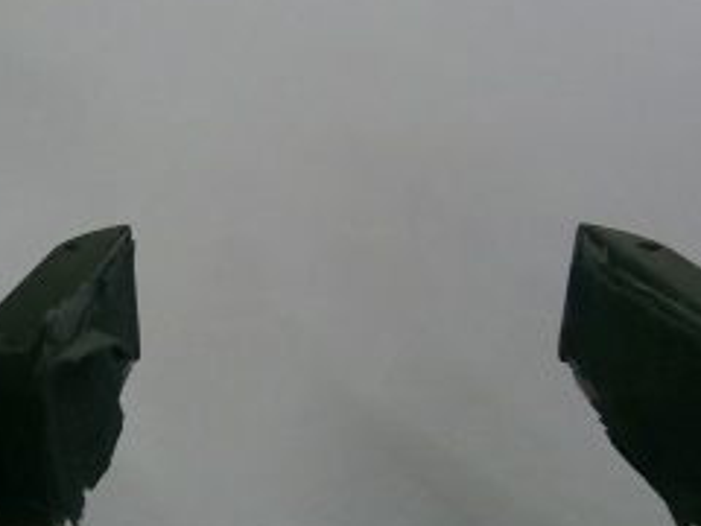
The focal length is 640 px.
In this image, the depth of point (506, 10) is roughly 24.2 centimetres.
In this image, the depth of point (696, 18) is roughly 23.3 centimetres.
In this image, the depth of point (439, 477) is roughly 15.1 centimetres.
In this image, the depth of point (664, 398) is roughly 8.0 centimetres.
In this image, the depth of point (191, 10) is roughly 25.3 centimetres.
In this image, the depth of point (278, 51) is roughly 23.5 centimetres.
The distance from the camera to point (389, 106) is 21.6 centimetres.
